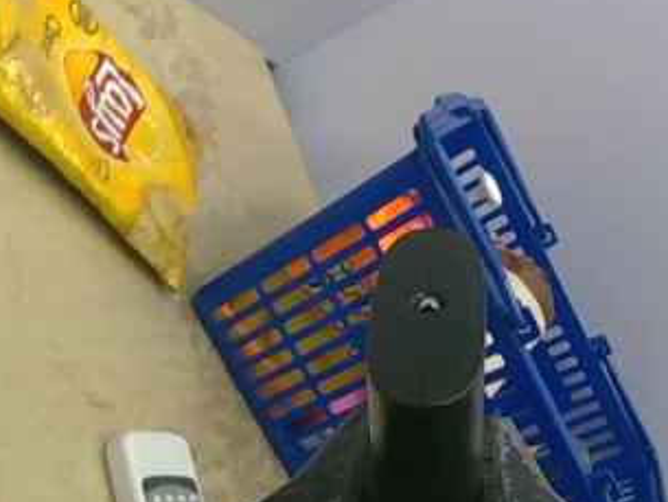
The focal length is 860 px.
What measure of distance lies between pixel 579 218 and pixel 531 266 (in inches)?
7.23

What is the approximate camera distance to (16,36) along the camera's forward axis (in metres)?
0.50

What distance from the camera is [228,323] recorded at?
0.59 metres

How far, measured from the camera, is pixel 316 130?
3.107 ft

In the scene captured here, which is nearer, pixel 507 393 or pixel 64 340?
pixel 64 340

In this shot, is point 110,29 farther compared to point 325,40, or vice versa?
point 325,40

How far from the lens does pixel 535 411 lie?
20.27 inches

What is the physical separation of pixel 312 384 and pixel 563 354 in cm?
29.9

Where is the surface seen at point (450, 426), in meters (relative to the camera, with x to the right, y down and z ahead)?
(0.013, 0.020, 0.094)

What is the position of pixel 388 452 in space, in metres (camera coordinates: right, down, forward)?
(0.006, 0.023, 0.098)

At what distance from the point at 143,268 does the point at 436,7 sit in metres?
0.51

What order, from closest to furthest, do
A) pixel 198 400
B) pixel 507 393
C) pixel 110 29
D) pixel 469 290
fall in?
pixel 469 290, pixel 507 393, pixel 198 400, pixel 110 29

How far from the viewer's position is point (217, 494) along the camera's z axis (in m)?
0.53

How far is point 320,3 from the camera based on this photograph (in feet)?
3.01

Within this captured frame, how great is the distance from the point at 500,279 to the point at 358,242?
0.309 ft

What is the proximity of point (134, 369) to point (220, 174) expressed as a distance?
0.827 feet

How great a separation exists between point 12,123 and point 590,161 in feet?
1.80

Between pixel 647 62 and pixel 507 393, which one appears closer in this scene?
pixel 507 393

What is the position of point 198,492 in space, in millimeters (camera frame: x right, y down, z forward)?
(-74, 134, 487)

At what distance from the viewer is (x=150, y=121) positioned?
61.0 centimetres

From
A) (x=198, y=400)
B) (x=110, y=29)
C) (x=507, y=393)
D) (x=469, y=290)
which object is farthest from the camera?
(x=110, y=29)

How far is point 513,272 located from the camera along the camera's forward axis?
2.164ft

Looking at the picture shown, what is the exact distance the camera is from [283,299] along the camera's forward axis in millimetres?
571
